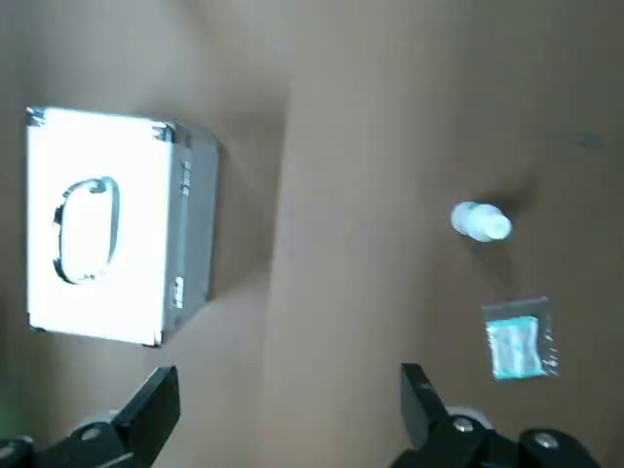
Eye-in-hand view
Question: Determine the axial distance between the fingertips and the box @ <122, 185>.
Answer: 248 mm or so.

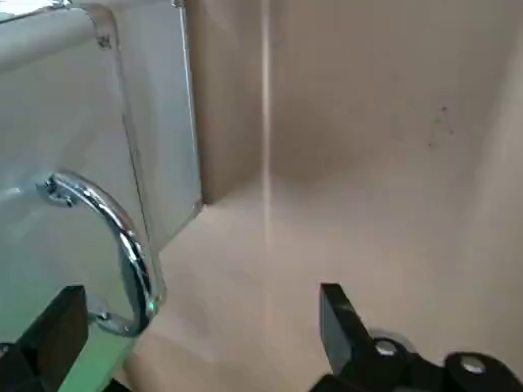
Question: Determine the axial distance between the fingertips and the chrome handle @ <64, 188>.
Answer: 54 mm or so.

